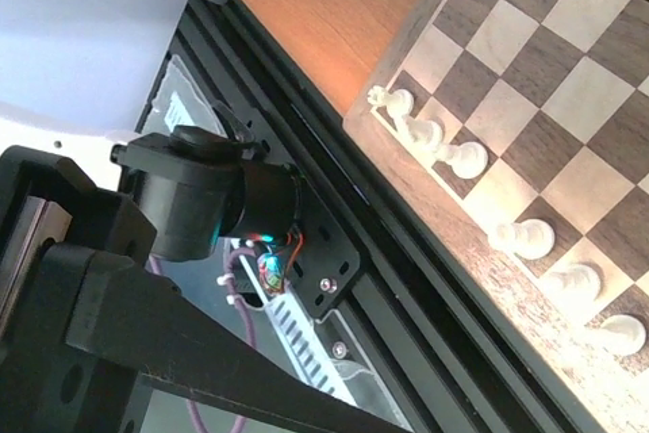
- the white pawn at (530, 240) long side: 0.035 meters
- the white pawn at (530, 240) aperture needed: 0.018 meters
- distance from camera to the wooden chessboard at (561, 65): 0.255 meters
